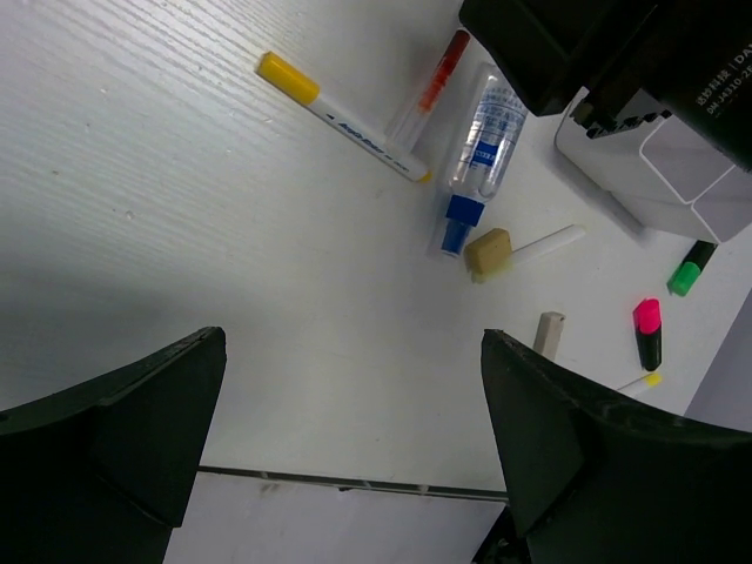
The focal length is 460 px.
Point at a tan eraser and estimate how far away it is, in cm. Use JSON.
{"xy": [487, 253], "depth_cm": 34.2}
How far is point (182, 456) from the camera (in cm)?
11.8
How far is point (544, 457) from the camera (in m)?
0.095
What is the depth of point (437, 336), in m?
0.360
